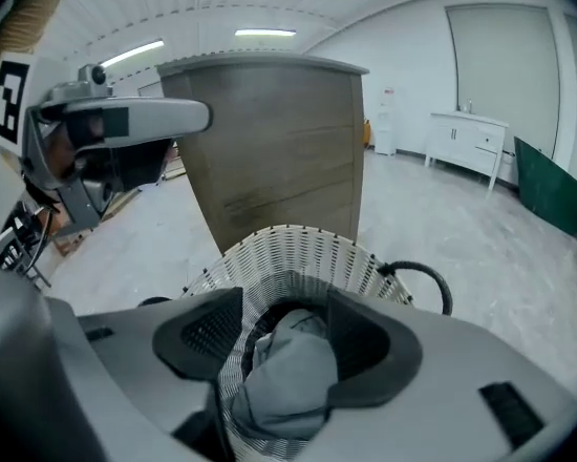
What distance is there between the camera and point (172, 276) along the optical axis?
79.4 cm

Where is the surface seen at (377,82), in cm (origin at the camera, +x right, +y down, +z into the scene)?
(168.0, -269.7, 196.6)

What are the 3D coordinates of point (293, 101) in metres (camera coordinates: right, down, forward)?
(0.011, -0.264, 0.262)

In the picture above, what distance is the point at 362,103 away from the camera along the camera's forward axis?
0.33m

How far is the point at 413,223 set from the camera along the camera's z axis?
89.9 centimetres

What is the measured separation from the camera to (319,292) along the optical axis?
413 mm

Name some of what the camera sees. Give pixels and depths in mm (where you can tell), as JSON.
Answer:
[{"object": "cloth", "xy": [286, 378]}, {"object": "basket", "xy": [297, 239], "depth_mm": 357}]

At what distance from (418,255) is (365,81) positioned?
11.332ft

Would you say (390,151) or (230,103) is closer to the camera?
(230,103)

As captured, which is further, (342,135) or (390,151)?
(390,151)

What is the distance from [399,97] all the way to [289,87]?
3132 mm

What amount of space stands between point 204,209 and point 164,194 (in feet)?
9.35

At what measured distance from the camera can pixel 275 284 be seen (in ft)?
1.42

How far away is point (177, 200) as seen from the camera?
1878 millimetres

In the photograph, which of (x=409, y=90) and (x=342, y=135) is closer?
(x=342, y=135)

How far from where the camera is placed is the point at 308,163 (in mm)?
352

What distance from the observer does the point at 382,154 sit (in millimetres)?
2423

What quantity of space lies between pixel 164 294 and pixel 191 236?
0.52 m
